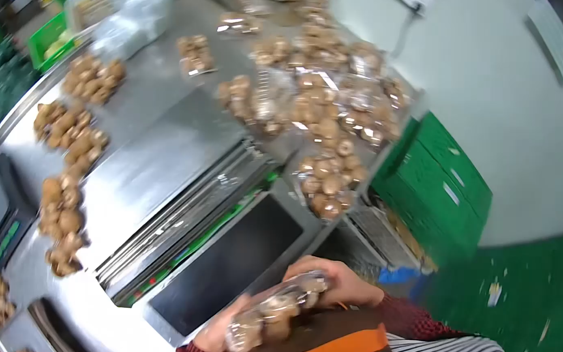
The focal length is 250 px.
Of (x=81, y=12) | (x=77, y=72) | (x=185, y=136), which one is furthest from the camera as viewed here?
(x=81, y=12)

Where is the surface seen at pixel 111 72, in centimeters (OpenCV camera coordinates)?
(-56.0, -33.5, 62.8)

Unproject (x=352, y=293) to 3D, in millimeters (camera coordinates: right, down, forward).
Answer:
(114, 183, 346)

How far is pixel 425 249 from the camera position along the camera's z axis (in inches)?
39.60

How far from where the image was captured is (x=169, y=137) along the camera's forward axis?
0.509m

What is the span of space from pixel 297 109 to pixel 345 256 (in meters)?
1.171

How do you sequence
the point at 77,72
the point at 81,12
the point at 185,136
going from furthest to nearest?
the point at 81,12 > the point at 77,72 > the point at 185,136

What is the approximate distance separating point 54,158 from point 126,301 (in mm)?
519

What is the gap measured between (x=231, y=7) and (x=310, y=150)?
2.266 ft

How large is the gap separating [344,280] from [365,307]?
66 millimetres

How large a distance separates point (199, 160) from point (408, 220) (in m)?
0.904

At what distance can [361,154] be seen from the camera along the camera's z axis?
74.9 cm

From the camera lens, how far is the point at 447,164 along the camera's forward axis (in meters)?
0.909

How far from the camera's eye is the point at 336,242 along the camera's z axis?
1525 mm

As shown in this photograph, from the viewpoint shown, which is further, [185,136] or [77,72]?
[77,72]

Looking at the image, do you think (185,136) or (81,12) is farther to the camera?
(81,12)

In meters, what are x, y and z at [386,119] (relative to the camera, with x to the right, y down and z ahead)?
(0.351, -0.177, 0.755)

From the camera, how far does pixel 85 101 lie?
58.5cm

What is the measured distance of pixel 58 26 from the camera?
1340mm

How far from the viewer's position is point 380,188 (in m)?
0.978

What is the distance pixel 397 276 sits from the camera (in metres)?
1.471

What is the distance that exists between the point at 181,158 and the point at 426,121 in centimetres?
96.5
